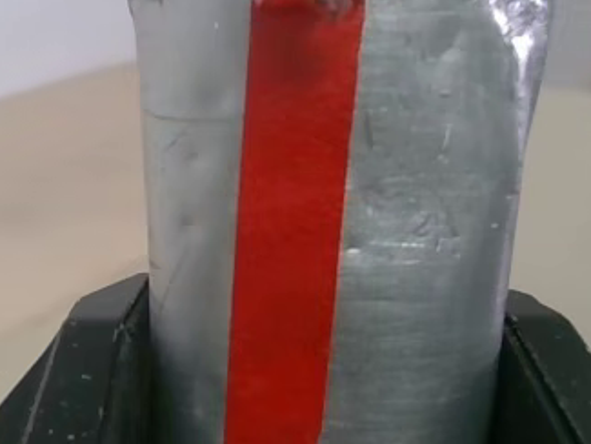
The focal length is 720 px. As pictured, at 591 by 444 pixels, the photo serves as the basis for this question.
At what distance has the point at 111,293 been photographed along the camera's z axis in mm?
83

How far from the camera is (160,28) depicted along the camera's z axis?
2.68 inches

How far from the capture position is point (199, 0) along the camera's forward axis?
0.213ft

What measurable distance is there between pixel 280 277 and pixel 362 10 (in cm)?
2.4

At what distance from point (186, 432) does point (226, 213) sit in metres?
0.025

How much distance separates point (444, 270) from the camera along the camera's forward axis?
0.224ft

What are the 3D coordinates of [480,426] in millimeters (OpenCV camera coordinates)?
(19, 22, 76)

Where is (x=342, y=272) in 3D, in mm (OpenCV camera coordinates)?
(4, 5, 65)

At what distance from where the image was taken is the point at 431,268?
0.222 ft

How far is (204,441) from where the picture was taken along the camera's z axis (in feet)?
0.241

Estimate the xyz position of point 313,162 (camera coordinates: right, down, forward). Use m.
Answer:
(0.001, -0.005, 0.063)

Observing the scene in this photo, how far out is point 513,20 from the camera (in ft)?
0.222

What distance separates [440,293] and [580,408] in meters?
0.016

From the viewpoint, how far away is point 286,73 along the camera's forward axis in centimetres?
6.2

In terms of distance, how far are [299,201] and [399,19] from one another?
0.058ft

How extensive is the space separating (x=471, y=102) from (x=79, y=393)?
0.146ft

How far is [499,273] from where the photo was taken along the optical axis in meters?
0.074
